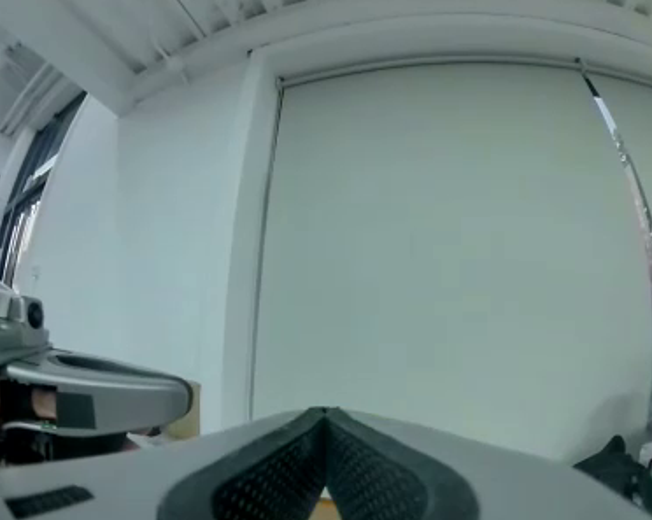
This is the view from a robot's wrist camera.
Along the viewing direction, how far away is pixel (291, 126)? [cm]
130.1 cm

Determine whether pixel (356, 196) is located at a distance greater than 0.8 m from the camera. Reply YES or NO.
YES

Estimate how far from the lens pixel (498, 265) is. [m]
0.886 m

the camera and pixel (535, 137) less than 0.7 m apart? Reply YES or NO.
NO

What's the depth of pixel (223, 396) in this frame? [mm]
815 mm

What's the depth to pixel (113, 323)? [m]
1.077 m

